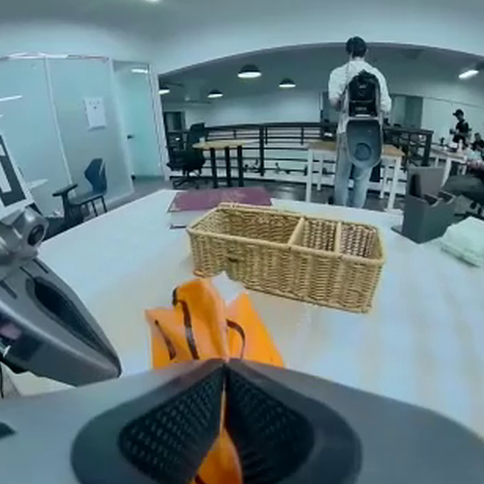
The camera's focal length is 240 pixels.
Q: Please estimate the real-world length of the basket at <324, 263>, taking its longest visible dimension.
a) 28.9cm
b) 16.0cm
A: a) 28.9cm
